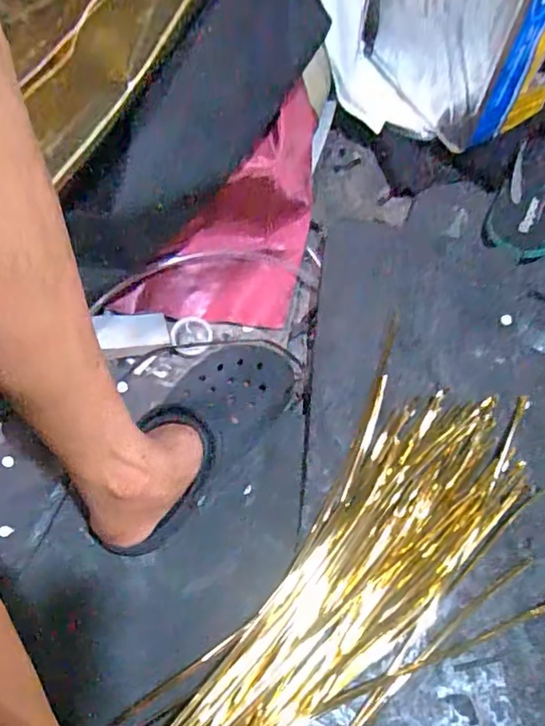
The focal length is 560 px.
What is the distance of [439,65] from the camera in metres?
0.784

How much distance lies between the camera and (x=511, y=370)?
64.1 centimetres

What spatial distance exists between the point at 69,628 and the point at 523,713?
44.4cm

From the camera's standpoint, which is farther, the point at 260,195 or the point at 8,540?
the point at 260,195

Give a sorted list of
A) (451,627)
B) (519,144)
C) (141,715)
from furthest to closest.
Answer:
(519,144), (451,627), (141,715)

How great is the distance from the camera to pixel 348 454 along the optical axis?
0.581 metres

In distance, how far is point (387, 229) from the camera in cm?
73.8

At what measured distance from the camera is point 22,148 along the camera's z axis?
33.4 centimetres

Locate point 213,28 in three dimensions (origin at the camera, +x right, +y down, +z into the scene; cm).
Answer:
(-6.1, -28.5, 61.1)

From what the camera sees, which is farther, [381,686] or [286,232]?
[286,232]

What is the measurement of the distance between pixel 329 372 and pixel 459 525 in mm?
210

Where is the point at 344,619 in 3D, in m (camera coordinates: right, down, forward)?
(0.071, 0.260, 0.519)

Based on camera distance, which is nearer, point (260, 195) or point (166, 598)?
point (166, 598)

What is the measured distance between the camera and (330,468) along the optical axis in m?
0.575

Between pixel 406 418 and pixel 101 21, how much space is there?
0.495 meters

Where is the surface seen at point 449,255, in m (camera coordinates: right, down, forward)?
(0.194, -0.101, 0.712)

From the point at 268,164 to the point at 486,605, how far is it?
510mm

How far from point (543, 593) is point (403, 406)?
0.228 meters

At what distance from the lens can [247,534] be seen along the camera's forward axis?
55.2 centimetres

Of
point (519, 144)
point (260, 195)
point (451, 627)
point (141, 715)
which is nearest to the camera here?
point (141, 715)

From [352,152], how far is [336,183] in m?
0.048

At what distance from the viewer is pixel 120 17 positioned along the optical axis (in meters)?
0.650

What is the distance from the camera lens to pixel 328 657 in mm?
503
